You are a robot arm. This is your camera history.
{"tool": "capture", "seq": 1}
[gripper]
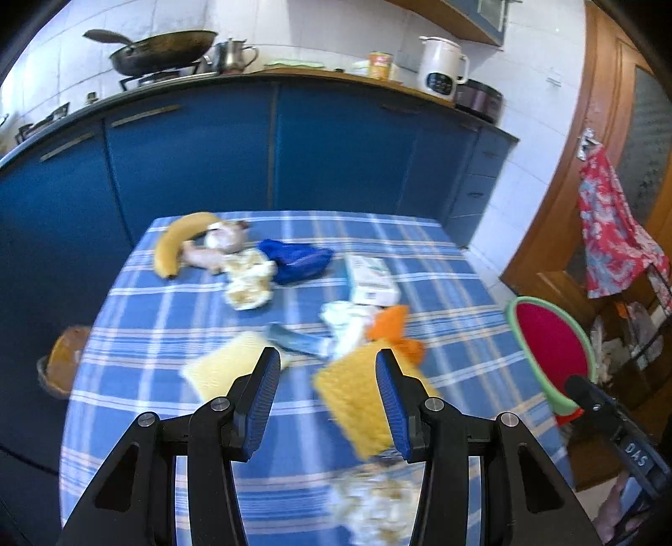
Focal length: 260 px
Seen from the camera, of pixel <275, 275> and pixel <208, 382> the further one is pixel <275, 275>.
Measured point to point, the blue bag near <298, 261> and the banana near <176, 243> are 0.177 m apart.
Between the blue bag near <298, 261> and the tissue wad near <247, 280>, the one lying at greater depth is the blue bag.
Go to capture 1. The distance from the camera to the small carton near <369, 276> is 0.288 m.
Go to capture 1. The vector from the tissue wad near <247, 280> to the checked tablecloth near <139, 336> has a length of 0.143 m.
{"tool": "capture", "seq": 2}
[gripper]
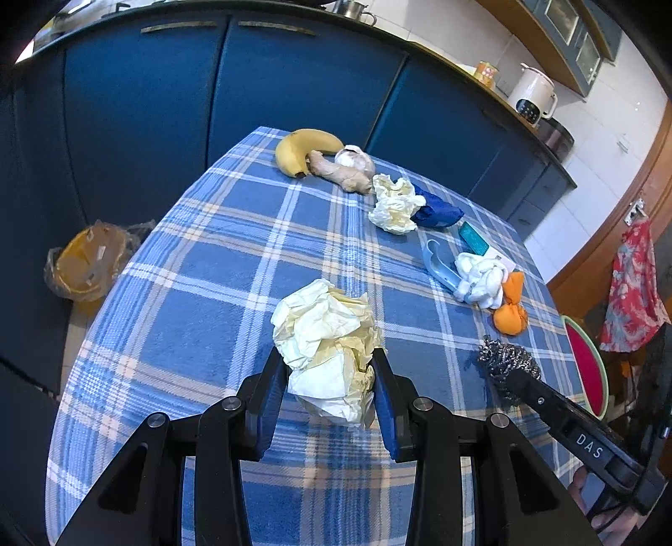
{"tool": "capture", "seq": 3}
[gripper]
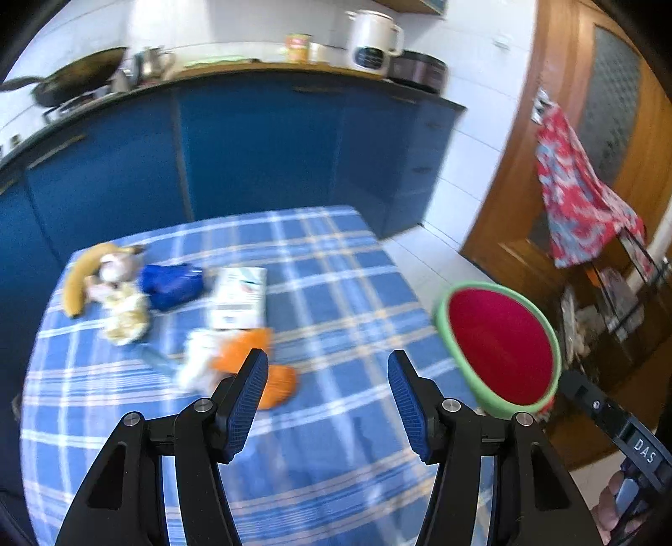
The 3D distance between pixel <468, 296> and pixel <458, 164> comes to 1.079 m.
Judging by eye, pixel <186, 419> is 0.064 m from the camera.
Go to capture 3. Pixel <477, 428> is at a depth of 0.062 m.
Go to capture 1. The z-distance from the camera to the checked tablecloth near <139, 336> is 0.225 m.
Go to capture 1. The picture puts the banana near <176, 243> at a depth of 0.310 m.
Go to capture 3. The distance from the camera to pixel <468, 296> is 0.404 m.
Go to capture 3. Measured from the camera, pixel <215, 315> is 0.222 m away.
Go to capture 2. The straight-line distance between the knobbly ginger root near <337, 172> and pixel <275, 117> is 0.317 m.
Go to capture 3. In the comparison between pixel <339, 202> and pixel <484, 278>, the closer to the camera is pixel <339, 202>.
